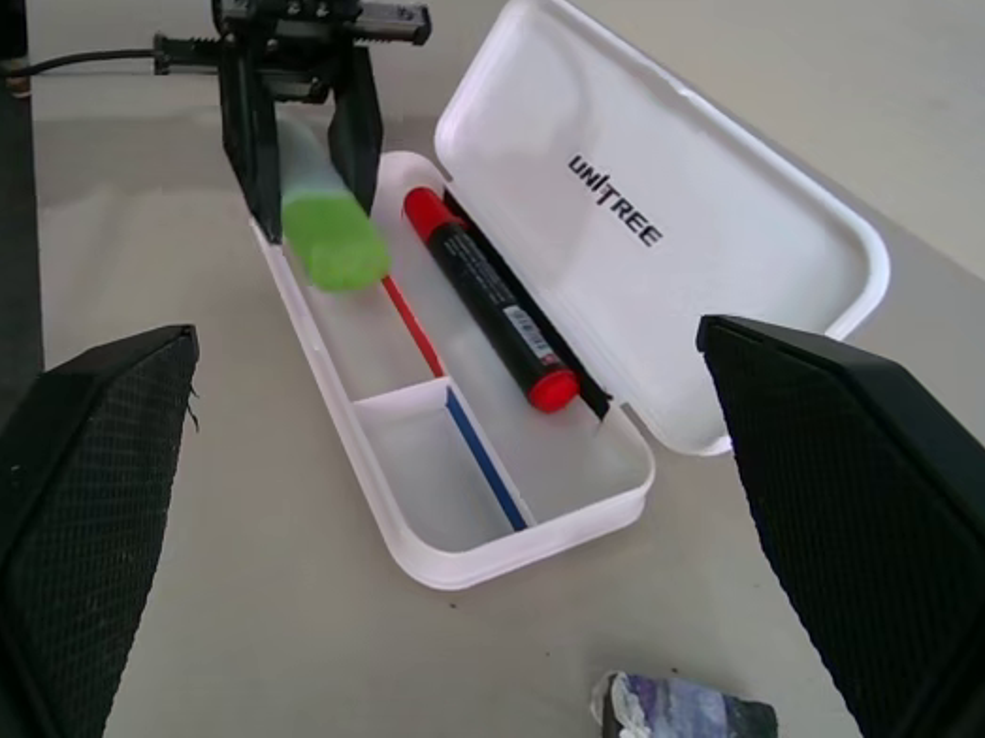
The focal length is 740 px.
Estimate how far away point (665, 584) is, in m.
0.221
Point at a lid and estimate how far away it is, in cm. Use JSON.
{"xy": [631, 202], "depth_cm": 25.9}
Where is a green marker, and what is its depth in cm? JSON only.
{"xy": [341, 253], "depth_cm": 23.9}
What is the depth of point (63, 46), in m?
0.463
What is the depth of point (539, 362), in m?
0.257
